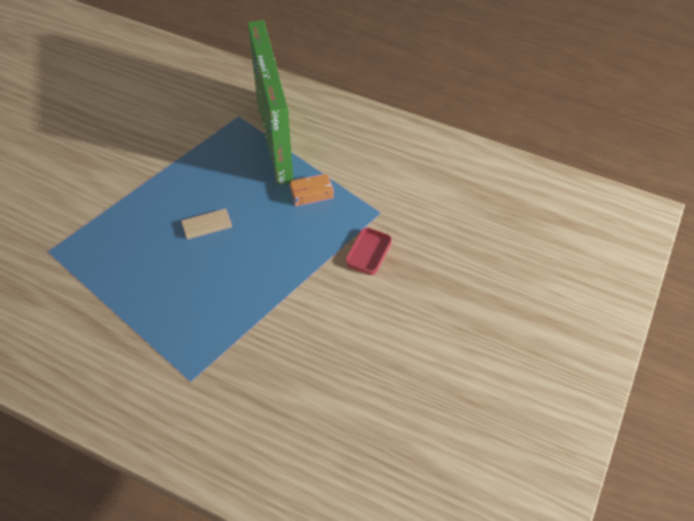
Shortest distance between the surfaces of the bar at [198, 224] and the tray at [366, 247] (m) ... 0.186
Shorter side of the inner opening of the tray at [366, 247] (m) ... 0.044
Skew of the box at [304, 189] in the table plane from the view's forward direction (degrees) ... 74
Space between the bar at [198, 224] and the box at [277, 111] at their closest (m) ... 0.094
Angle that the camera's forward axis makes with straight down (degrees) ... 36
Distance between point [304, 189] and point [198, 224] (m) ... 0.170
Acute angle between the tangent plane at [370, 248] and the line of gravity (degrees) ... 90
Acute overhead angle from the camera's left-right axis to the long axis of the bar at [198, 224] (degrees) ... 20
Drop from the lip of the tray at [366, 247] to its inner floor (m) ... 0.009
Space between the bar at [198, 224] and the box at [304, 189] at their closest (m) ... 0.104
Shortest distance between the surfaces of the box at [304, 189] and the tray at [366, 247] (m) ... 0.082
